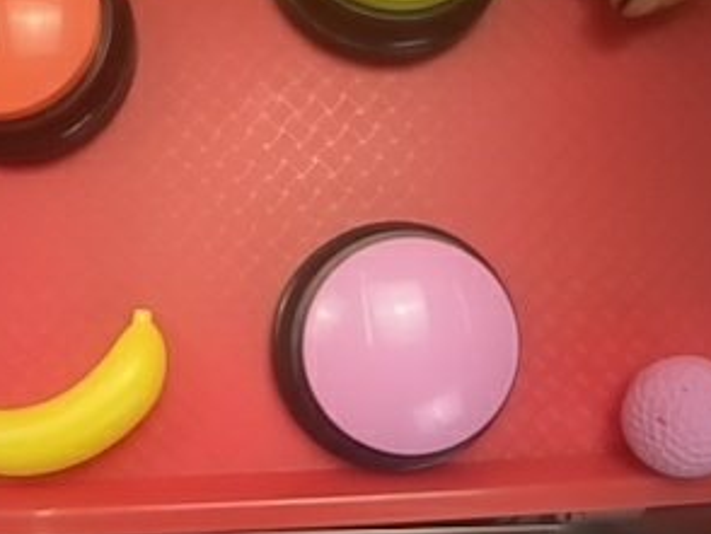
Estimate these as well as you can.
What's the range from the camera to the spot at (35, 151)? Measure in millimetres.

278 mm

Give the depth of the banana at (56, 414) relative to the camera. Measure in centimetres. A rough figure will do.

25 cm

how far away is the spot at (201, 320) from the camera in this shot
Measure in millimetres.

286 mm

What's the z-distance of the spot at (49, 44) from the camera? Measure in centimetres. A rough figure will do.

26 cm

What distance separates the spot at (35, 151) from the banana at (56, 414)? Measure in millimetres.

95 mm

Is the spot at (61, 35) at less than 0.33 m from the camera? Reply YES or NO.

YES

